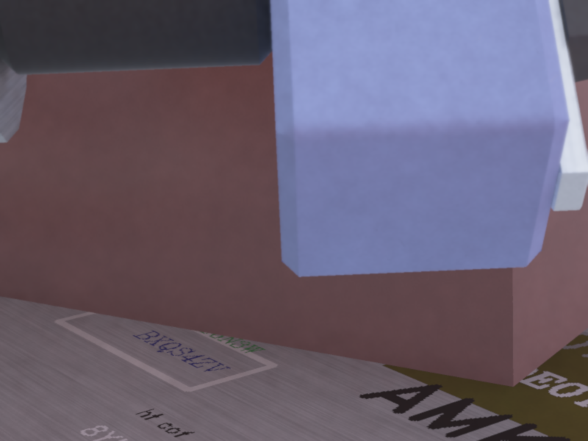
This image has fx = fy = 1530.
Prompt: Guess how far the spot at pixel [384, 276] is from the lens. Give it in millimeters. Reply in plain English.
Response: It's about 542 millimeters away.

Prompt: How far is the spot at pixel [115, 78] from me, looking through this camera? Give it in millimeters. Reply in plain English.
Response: Approximately 586 millimeters.

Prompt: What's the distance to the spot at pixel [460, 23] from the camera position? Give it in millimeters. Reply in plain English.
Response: About 285 millimeters.

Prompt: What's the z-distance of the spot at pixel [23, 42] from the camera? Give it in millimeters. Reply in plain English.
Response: Looks like 314 millimeters.

